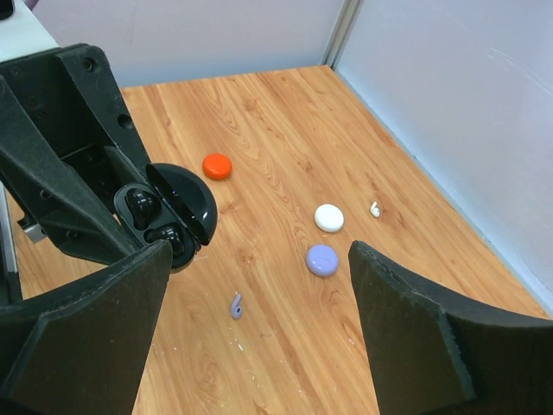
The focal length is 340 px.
right shift needed to reach the earbud located at (144, 207)? Return a boolean.
false
How far is the earbud located at (144, 207) from me, looking through this camera? A rough figure will do. Answer in a sentence.
The distance from the camera to the earbud located at (144, 207) comes out to 16 cm.
